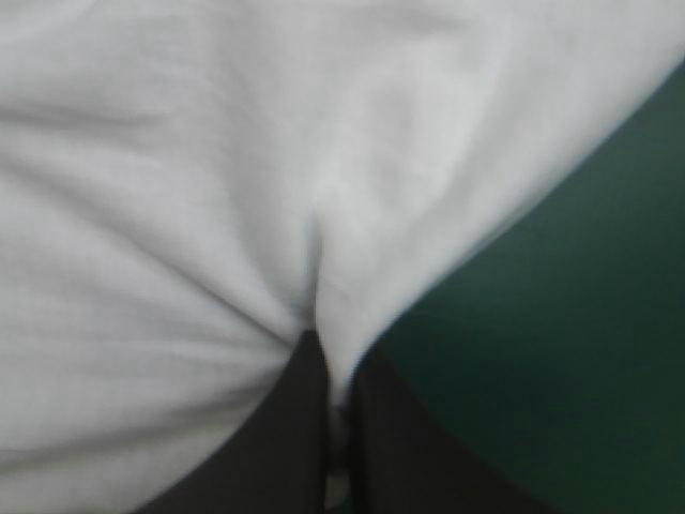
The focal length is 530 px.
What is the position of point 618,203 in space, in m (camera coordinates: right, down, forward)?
(0.065, -0.006, 0.123)

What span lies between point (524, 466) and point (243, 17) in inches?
4.83

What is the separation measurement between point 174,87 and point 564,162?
0.294ft

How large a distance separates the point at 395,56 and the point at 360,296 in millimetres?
56

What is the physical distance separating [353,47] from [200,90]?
36mm

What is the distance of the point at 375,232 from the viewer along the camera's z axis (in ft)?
0.39

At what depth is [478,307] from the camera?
124 mm

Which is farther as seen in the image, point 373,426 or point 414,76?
point 414,76

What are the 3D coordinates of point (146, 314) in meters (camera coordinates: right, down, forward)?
(-0.042, 0.018, 0.116)

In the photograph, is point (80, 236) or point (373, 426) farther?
point (80, 236)

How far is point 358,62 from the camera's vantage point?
122 millimetres

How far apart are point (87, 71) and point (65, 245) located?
3.8 cm

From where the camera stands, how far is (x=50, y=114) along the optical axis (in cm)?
11.5

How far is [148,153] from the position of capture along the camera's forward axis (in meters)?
0.12

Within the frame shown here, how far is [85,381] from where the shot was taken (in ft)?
0.38

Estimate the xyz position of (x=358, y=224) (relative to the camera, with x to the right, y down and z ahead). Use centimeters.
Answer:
(0.4, -0.1, 11.8)

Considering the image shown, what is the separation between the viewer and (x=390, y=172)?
0.395 ft

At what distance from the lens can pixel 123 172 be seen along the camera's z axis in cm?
11.5

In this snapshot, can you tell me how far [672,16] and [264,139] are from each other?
0.315 feet

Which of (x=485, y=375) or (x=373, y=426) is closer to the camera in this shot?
(x=373, y=426)

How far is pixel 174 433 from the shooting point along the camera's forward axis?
11.7cm
